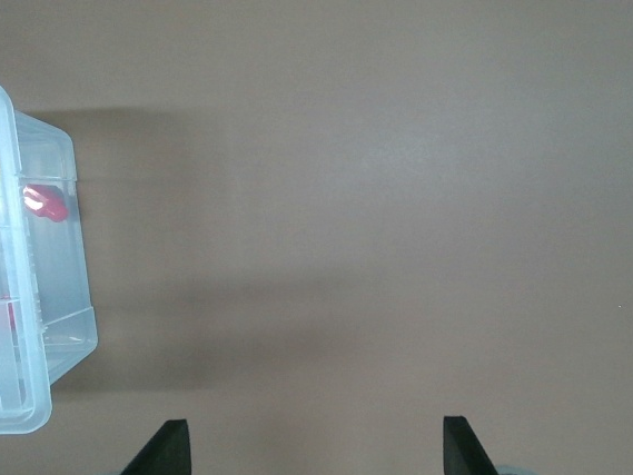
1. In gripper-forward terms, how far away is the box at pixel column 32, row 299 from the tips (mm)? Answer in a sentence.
The along-axis distance from the fingertips to the box works out to 304 mm.
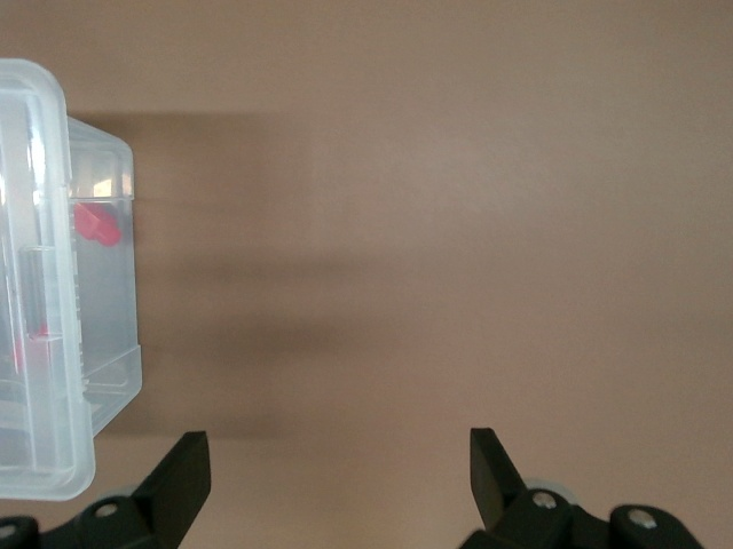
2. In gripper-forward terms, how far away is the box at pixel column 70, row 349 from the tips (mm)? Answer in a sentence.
The along-axis distance from the fingertips to the box works out to 219 mm.
